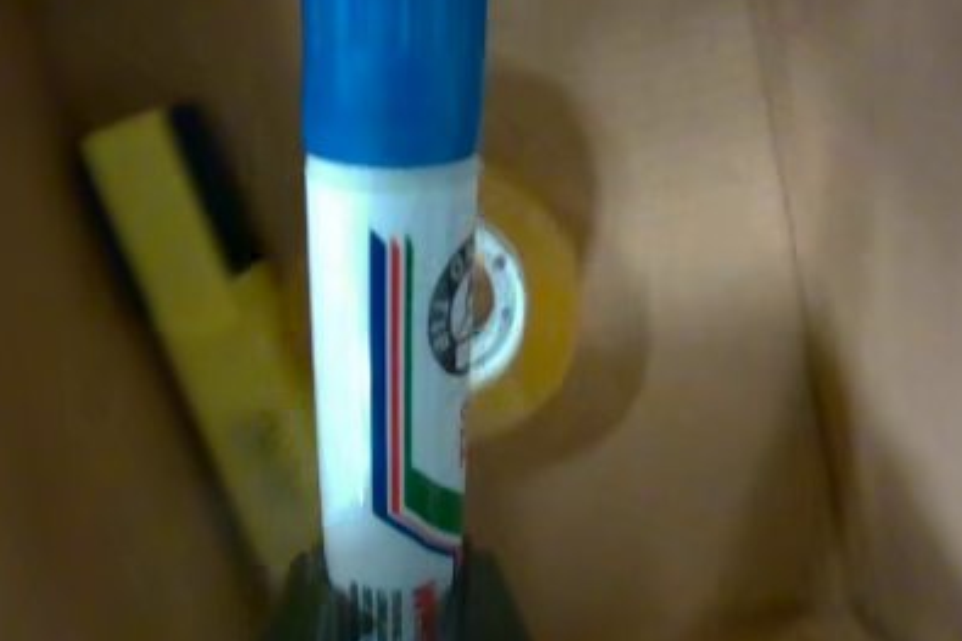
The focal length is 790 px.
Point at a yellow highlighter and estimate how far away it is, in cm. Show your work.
Position in the image: (203, 276)
Endpoints: (171, 363), (281, 315)
Size in pixels = sqrt((281 - 171)^2 + (363 - 315)^2) = 120 px
Actual size ≈ 2.3 cm
Depth = focal length * actual size / size in pixels = 790 * 2.3 / 120 = 15.1 cm
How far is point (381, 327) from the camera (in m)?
0.071
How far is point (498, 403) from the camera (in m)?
0.151
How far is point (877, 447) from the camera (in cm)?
14.6
